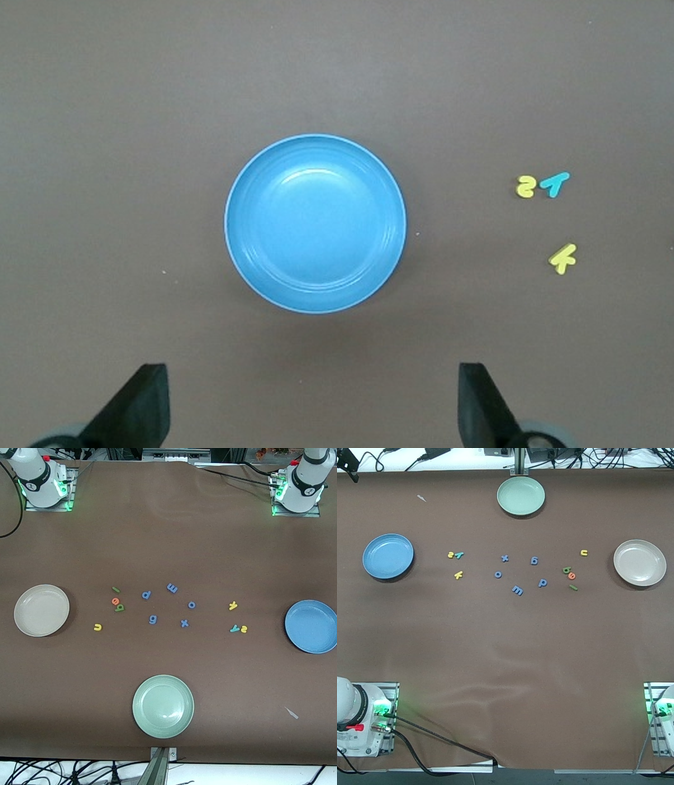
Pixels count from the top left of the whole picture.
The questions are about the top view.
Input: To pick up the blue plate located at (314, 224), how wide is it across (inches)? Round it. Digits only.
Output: 8
